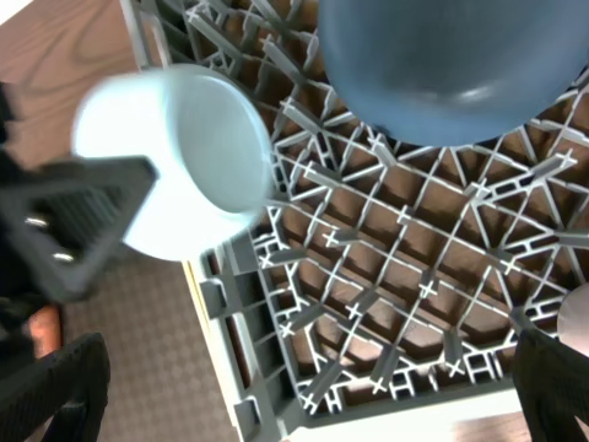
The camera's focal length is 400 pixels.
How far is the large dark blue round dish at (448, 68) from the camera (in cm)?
26.5
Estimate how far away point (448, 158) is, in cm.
33.9
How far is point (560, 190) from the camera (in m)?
0.314
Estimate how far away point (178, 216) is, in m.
0.204
